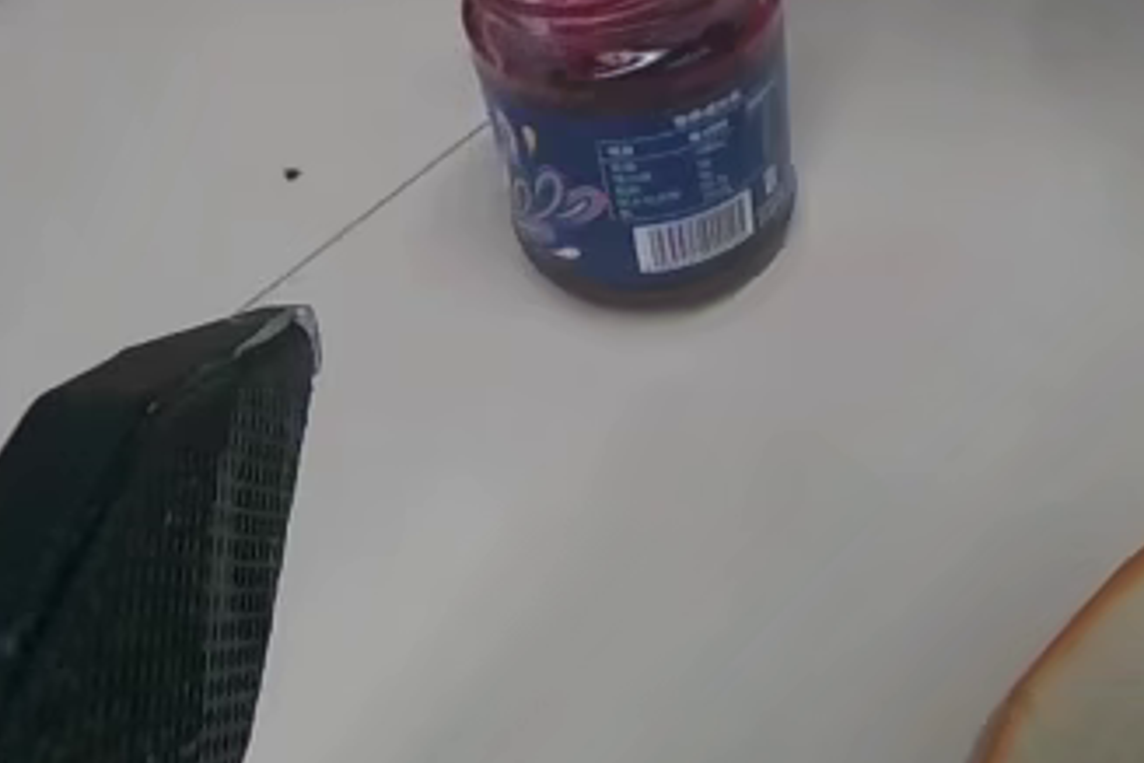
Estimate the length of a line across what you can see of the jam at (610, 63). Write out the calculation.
True span ≈ 5.3 cm
Opposite edges: (480, 71), (780, 54)
Apparent span = √((780 - 480)² + (71 - 54)²) = 300 px
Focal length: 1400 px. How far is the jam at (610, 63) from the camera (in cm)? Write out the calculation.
Depth = focal length × true span / apparent span = 1400 × 5.3 / 300 = 24.7 cm
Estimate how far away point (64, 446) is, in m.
0.072
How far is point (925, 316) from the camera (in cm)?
26.5
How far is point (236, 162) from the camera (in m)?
0.320
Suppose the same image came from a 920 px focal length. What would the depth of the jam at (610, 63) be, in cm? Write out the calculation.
Depth = focal length × true span / apparent span = 920 × 5.3 / 300 = 16.3 cm
